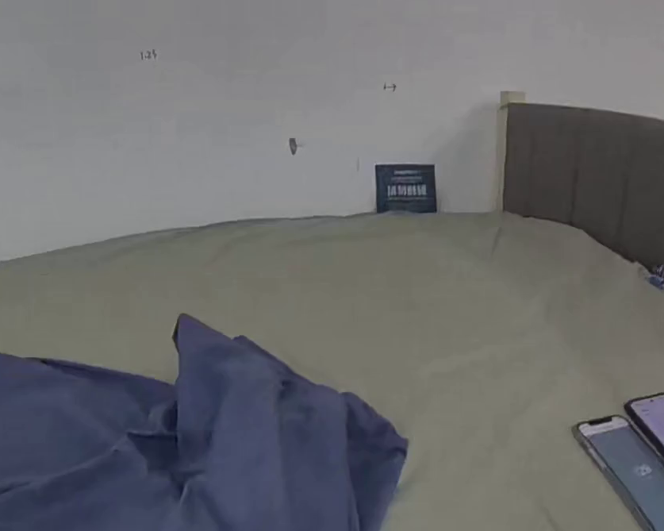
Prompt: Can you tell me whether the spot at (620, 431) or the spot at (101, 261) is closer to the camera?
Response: The spot at (620, 431)

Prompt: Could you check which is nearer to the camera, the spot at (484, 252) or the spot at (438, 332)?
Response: The spot at (438, 332)

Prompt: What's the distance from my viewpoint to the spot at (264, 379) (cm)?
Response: 34.1 cm

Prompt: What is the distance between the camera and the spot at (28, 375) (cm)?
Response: 40.6 cm

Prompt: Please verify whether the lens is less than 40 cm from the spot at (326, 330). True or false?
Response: False

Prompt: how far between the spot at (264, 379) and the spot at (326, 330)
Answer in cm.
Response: 21.0 cm

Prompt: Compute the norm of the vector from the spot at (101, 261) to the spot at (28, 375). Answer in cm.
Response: 49.5 cm

